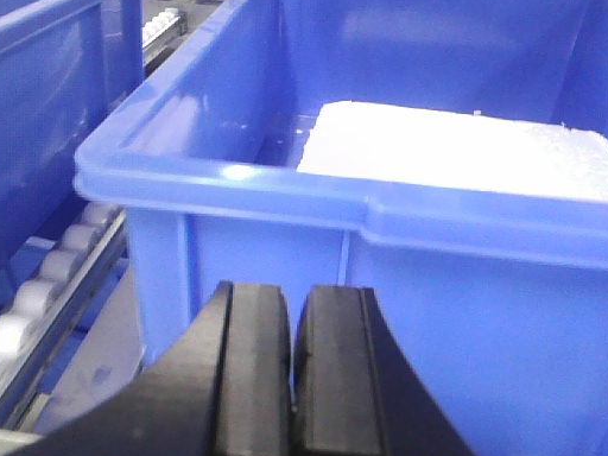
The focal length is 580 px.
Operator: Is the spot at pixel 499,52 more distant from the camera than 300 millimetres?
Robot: Yep.
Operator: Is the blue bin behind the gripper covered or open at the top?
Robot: It is open at the top.
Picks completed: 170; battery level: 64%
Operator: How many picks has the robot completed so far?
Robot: 170 picks
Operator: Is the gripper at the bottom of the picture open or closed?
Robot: The gripper is closed, or very nearly so, with its two fingers side by side.
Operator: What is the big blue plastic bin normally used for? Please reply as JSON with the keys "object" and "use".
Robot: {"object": "blue plastic bin", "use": "holding and carrying items"}
